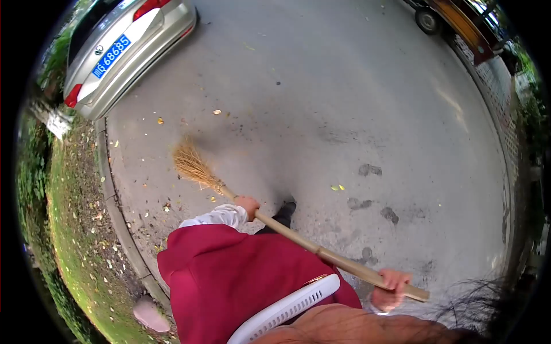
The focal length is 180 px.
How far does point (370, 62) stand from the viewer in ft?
3.92

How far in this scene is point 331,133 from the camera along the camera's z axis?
135.9cm

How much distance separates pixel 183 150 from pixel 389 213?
1.74 m

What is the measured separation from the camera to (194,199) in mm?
1371

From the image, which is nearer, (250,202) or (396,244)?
(250,202)

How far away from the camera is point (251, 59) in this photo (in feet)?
4.44

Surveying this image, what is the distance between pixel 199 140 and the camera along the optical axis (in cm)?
136.8

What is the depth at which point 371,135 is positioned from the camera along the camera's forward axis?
1342mm

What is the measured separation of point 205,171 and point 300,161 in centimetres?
70.1

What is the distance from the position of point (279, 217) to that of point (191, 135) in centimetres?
103.0

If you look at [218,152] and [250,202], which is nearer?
[250,202]

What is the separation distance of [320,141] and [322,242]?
2.624ft

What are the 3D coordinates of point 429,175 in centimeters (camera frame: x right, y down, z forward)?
(147.8, 0.5, 136.2)

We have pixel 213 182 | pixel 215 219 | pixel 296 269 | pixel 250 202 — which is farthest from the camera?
pixel 213 182

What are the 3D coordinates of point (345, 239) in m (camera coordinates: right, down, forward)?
(0.484, 0.516, 1.301)

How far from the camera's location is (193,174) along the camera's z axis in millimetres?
1003

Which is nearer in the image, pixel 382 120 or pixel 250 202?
pixel 250 202

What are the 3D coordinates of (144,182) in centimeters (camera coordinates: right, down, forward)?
(-147.9, 6.9, 142.0)

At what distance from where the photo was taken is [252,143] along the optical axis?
137.6 cm

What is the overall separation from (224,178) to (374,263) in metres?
1.48

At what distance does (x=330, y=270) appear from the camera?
33.1 cm

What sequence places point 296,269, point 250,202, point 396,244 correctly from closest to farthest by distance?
1. point 296,269
2. point 250,202
3. point 396,244

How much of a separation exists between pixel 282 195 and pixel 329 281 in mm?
1146
